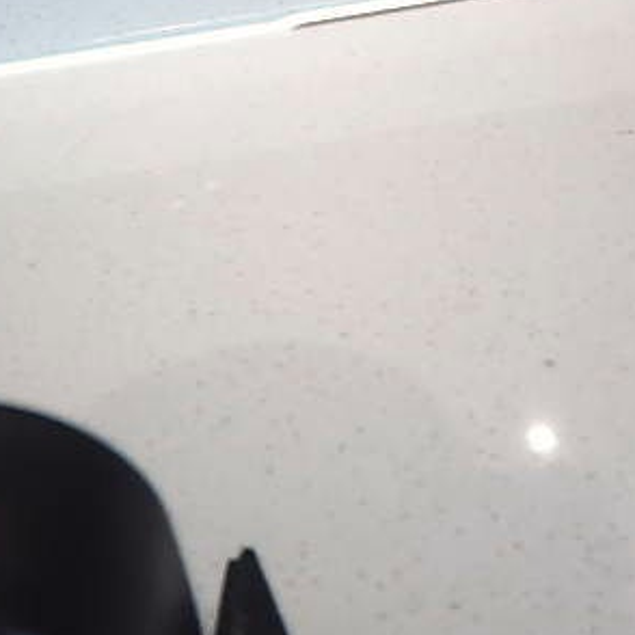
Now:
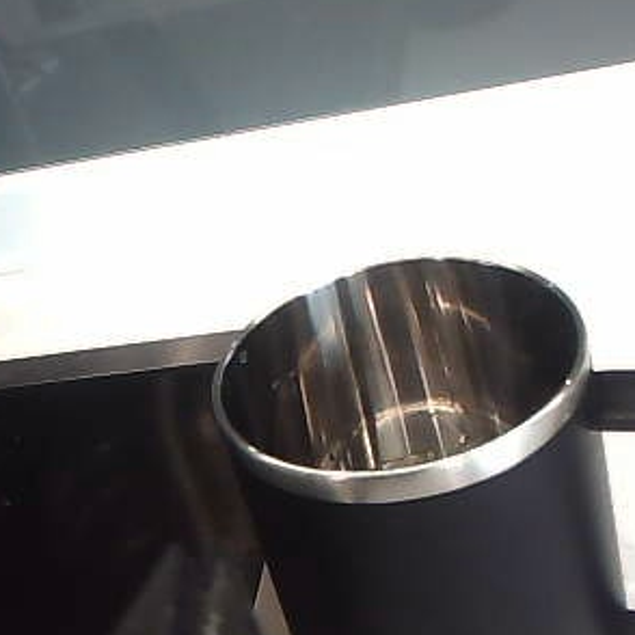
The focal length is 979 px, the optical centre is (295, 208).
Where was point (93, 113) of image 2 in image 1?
out of view
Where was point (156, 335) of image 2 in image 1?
out of view
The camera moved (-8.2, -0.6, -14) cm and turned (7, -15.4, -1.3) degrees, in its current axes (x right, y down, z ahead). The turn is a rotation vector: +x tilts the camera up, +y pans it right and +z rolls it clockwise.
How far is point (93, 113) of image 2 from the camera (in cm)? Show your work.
Same point in image 1: out of view, so can't triangulate
Estimated depth ~ 55.2 cm
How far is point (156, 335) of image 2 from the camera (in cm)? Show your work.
Same point in image 1: out of view, so can't triangulate
Estimated depth ~ 47.8 cm
